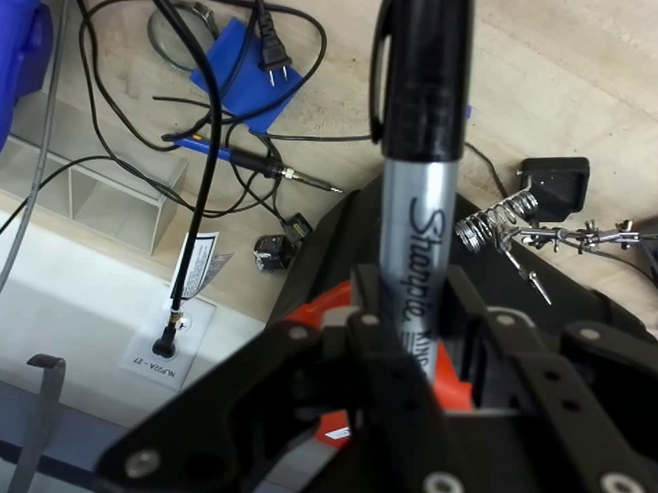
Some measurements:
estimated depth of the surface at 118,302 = 60 centimeters
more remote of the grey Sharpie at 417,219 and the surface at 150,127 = the surface at 150,127
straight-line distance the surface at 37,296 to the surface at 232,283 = 23 centimeters
